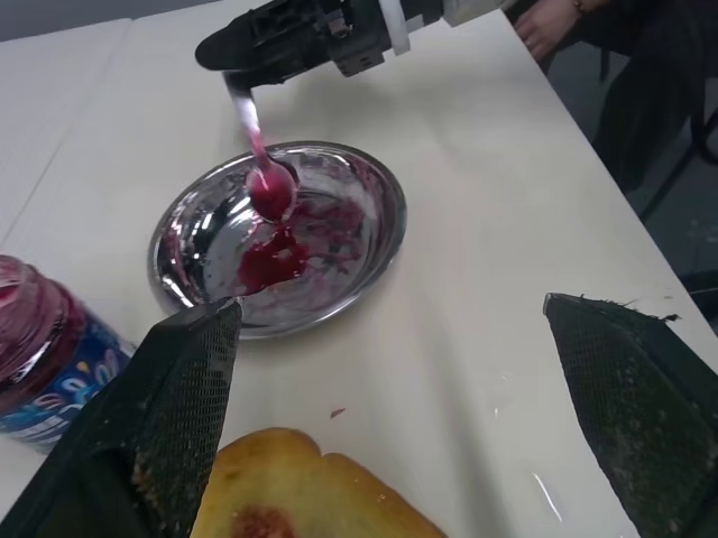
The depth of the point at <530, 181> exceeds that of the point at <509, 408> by 0.078 m.
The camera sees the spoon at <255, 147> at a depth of 0.266 m.
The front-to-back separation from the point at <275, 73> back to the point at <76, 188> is 0.071 m.
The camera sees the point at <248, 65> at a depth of 0.246 m.
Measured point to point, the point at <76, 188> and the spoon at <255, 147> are 0.160 m apart.
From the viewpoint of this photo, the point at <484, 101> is 0.317 m away.
